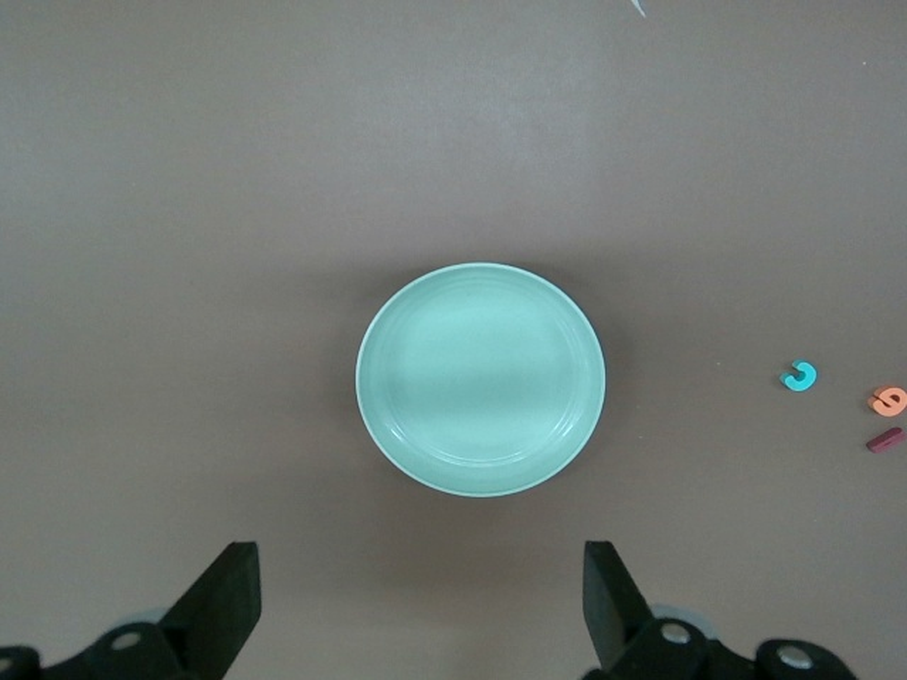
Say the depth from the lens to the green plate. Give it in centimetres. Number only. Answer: 45.3
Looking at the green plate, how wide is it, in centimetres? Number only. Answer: 19.5
